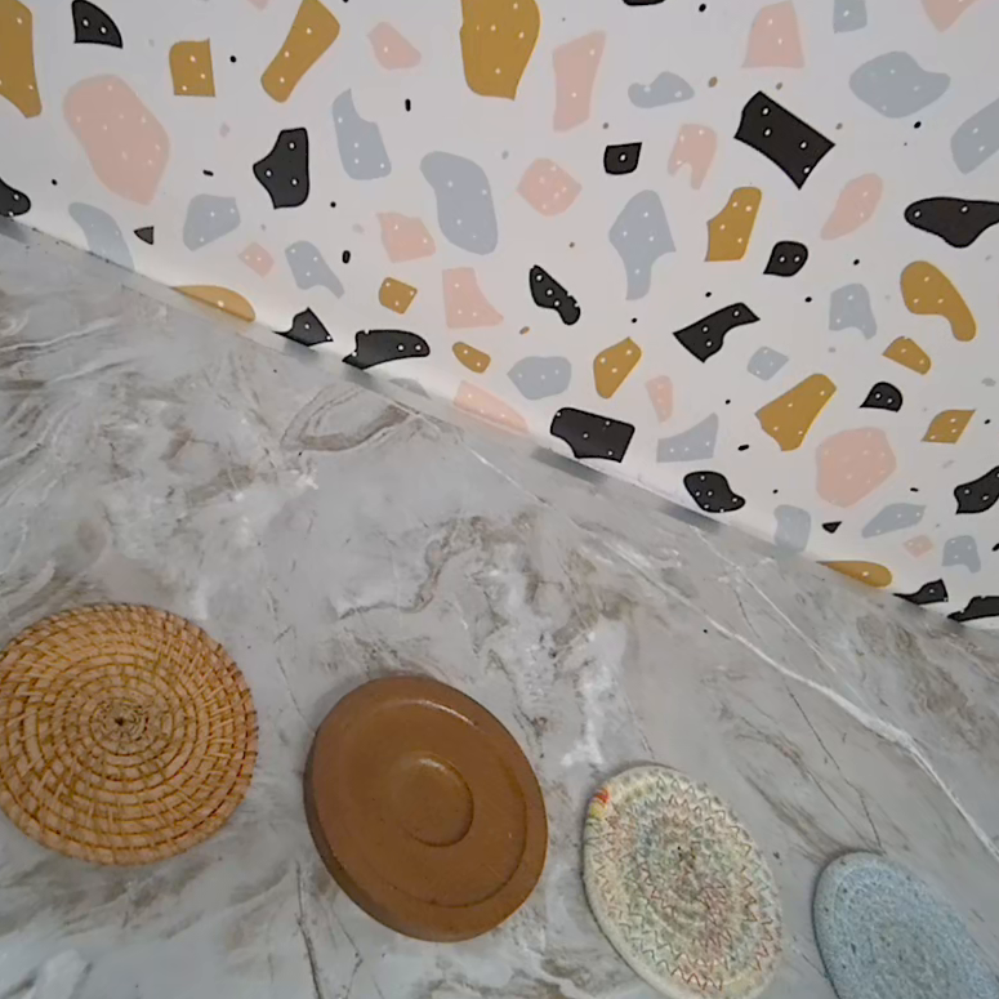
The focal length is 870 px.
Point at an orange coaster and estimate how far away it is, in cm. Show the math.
Position in the image: (119, 732)
Opposite edges: (116, 603), (116, 864)
Apparent size = 864 - 603 = 261 px
True size ≈ 10.3 cm
Depth = focal length * true size / apparent size = 870 * 10.3 / 261 = 34.3 cm
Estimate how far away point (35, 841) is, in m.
0.310
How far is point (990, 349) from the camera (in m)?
0.523
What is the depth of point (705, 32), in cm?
41.8
